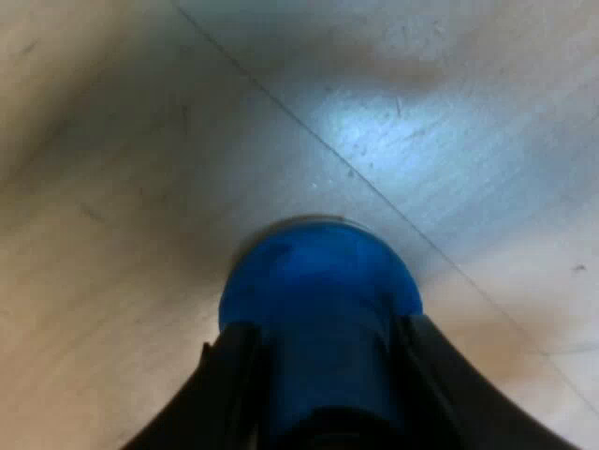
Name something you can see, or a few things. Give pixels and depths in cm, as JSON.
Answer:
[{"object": "blue tamper", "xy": [317, 281], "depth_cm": 11.9}, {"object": "desk", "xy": [112, 187], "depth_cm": 13.7}]

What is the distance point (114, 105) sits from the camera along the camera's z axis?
0.133 meters

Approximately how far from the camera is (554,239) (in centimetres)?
14.6

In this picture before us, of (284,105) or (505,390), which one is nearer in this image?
(284,105)

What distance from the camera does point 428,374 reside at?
3.64 inches

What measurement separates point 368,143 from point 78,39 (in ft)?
0.231

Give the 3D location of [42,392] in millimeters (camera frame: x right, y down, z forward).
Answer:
(-69, 40, 149)

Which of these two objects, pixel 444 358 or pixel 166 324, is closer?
pixel 444 358

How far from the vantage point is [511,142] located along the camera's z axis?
139 millimetres

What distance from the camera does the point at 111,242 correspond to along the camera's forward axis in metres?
0.140

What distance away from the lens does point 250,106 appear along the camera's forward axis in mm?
134

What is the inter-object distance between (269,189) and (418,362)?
0.061m

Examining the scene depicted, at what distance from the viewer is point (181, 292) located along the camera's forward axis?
0.474 feet

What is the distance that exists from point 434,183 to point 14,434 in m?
0.128

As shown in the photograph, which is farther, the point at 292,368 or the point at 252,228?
the point at 252,228

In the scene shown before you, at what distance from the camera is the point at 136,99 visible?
0.435ft

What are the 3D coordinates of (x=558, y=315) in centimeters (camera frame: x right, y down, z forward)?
(6.6, 2.0, 15.1)
